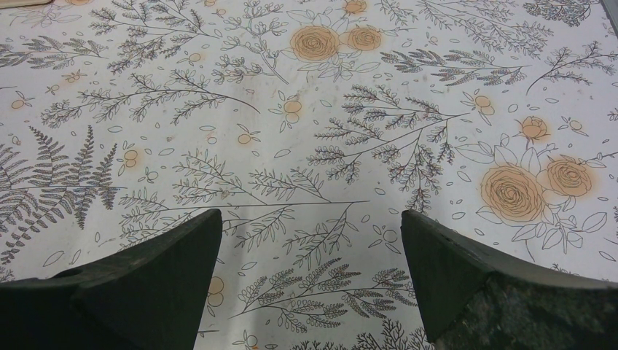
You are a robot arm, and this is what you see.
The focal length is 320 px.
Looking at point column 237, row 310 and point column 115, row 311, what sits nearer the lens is point column 115, row 311.
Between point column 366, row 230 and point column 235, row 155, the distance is 10.0 cm.
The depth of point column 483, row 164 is 21.0 cm.
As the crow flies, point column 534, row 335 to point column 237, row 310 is 14.9 cm.
